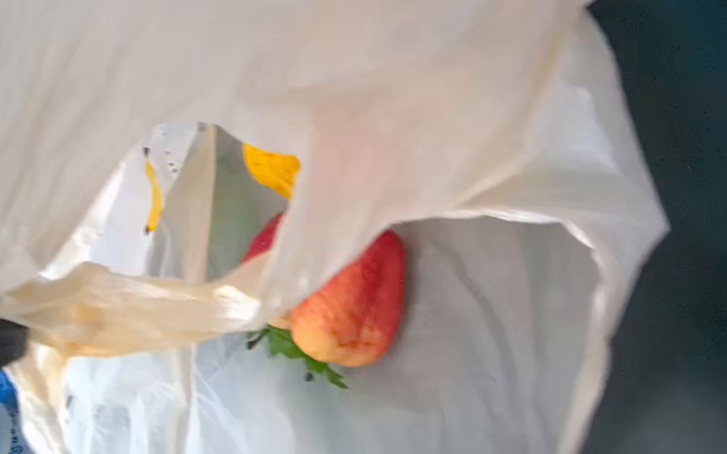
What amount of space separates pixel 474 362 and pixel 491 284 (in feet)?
0.116

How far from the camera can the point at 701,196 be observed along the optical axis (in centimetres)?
23.4

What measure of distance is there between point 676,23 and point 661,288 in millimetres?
93

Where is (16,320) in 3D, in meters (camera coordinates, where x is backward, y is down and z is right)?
(-0.129, 0.024, -0.092)

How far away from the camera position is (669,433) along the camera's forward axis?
234mm

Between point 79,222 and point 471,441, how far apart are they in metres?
0.216

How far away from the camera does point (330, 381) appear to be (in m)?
0.334

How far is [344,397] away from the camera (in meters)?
0.328

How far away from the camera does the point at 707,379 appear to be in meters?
0.230

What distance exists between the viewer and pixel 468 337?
11.20 inches

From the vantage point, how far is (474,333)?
28.3 cm

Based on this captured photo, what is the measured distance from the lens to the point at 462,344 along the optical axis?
0.286 m

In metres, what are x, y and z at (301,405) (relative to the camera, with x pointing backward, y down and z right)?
(-0.347, 0.104, -0.040)

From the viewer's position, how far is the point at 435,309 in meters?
0.297

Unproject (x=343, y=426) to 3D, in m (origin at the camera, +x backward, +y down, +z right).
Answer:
(-0.326, 0.107, -0.014)
